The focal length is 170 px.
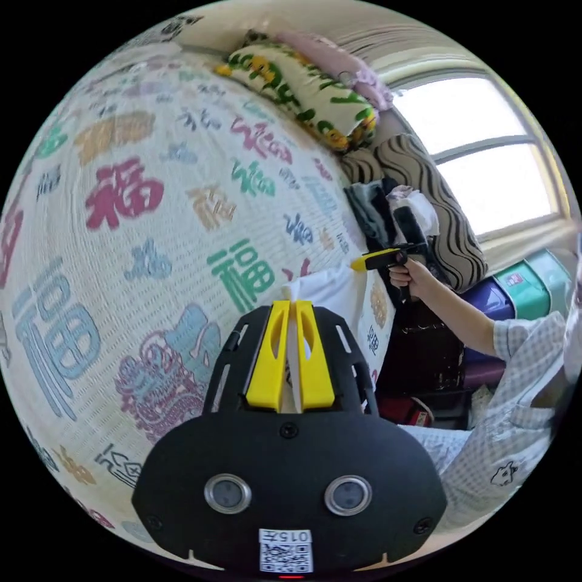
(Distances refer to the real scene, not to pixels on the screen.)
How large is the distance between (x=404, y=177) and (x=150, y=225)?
109.9cm

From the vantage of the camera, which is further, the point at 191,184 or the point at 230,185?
the point at 230,185

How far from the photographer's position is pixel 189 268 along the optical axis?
0.188 meters

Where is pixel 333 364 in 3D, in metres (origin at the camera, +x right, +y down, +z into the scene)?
(0.019, 0.031, 0.075)

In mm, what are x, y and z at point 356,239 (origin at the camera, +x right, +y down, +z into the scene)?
(232, -213, 577)

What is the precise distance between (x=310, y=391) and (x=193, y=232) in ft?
0.755

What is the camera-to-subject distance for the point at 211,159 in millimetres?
227

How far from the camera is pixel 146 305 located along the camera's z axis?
14.7cm

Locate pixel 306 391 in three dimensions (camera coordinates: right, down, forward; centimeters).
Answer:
(0.5, 3.8, 6.4)

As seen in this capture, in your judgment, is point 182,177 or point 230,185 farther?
point 230,185

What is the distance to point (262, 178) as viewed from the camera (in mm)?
302

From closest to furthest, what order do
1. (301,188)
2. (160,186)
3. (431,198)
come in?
(160,186) < (301,188) < (431,198)

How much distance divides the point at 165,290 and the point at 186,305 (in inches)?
1.24

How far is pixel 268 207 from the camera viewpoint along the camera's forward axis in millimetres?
298

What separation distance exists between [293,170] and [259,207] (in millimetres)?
227

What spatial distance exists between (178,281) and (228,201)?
0.155m

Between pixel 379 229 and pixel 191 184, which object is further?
pixel 379 229

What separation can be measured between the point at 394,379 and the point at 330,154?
1390 mm

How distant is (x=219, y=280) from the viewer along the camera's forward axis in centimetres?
21.4

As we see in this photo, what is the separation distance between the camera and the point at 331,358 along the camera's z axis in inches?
3.04

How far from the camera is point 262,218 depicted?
0.281 metres

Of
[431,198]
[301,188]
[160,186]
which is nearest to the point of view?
[160,186]

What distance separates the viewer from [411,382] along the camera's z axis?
850 millimetres
